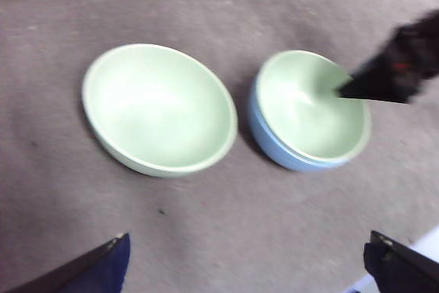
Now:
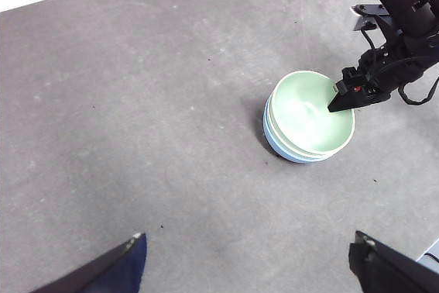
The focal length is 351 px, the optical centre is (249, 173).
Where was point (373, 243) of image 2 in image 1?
on the gripper
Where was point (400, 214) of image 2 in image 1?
[423, 181]
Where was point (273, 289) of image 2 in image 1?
[295, 215]
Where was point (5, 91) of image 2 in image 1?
out of view
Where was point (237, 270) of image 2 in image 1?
[259, 184]
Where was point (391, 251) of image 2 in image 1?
on the gripper
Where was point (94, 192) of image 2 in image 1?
[103, 43]
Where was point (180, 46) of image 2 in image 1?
out of view
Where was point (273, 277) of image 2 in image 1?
[297, 202]
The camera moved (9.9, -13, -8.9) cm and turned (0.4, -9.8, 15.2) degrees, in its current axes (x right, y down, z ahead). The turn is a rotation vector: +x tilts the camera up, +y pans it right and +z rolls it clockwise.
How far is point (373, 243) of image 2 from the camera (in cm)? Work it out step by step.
Same point in image 1: it moves with the camera, so can't triangulate
Estimated depth ~ 11.8 cm
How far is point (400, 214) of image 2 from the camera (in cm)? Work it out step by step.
Same point in image 1: (423, 181)
Lens distortion: small
Corrected for the turn = (423, 181) rotated by (-0.4, 9.8, -15.2) degrees = (501, 125)
Disparity in x = 501 - 400 = 101 px
Pixels from centre = 501 - 249 = 252 px
Depth = (focal length * move right - pixels from centre * move ahead) / disparity = (351 * 9.9 - 252 * (-8.9)) / 101 = (3474.9 - (-2242.8)) / 101 = 5717.7 / 101 = 56.6 cm
